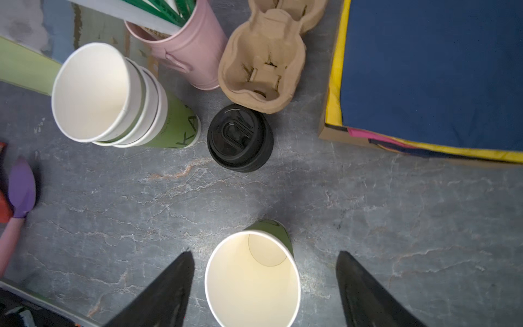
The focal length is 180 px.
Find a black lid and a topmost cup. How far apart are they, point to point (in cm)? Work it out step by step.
Black lid: at (240, 141), depth ~ 24.2 cm
Topmost cup: at (97, 87), depth ~ 19.0 cm
Offset across the image ~ 15.1 cm
Depth offset = 24.2 - 19.0 = 5.2 cm
Straight-line distance = sqrt(offset across the image**2 + depth offset**2) = sqrt(15.1**2 + 5.2**2) = 16.0 cm
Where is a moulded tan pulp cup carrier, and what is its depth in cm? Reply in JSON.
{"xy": [262, 63], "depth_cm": 27.7}
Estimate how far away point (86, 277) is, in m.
0.322
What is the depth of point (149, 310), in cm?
6.0
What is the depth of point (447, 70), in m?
0.202
